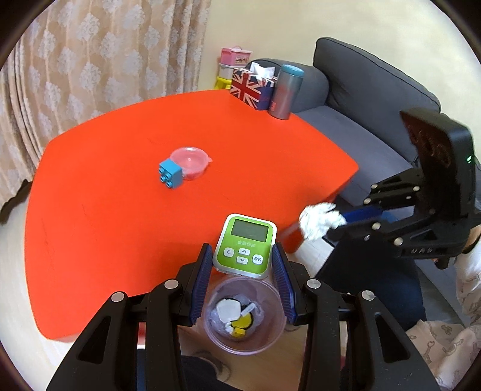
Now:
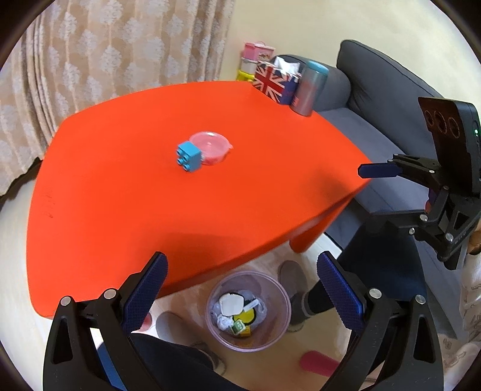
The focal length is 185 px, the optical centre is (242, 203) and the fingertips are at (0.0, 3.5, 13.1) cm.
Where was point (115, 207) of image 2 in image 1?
[106, 229]
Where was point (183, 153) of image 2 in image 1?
[165, 171]
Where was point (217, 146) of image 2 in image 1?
[197, 161]
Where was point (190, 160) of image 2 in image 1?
[172, 177]
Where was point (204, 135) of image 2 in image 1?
[184, 150]
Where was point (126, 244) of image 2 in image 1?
[121, 264]
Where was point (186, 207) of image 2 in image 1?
[172, 224]
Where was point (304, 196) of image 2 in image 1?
[286, 203]
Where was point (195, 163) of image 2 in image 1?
[177, 180]
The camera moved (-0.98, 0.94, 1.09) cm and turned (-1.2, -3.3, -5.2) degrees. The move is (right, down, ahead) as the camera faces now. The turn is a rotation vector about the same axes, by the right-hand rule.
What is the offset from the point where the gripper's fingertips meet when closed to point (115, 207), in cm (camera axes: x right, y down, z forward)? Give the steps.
In image 1: (106, 229)
Lens distortion: too large to triangulate
Estimated depth ≈ 19.6 cm
Right of the camera ≈ -16.3 cm
Down from the camera ≈ 0.4 cm
Offset = (right, down, depth) − fingertips = (-16.3, 0.4, 19.6) − (0.0, 3.5, 13.1) = (-16.3, -3.1, 6.5) cm
Between the fingers? no
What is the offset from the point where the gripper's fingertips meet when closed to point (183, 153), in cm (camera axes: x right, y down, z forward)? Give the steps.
In image 1: (165, 171)
Lens distortion: small
Without the rotation = (165, 171) rotated by (1.2, 3.3, 5.2) degrees = (180, 161)
Disparity in y = 161 − 153 = 8 px, too small to triangulate
Estimated depth ≈ 23.6 cm
Right of the camera ≈ -8.1 cm
Down from the camera ≈ -6.9 cm
Offset = (right, down, depth) − fingertips = (-8.1, -6.9, 23.6) − (0.0, 3.5, 13.1) = (-8.1, -10.4, 10.5) cm
Between the fingers? no
